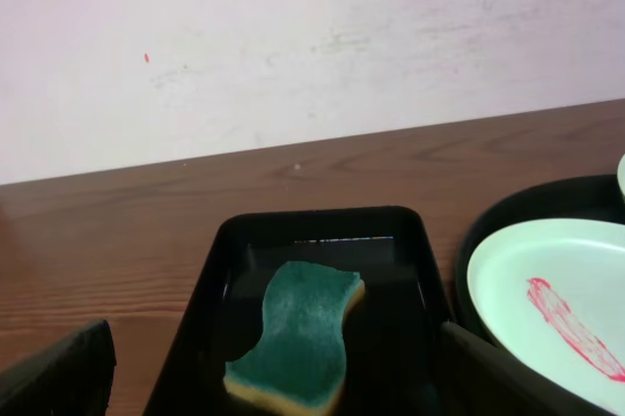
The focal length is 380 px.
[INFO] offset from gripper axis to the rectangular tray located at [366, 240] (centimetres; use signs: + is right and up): +9.2, -11.8
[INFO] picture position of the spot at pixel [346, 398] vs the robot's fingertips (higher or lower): lower
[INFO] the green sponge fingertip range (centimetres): 15.5
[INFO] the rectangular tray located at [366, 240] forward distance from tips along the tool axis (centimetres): 24.6
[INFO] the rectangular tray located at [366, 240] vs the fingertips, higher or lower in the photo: higher
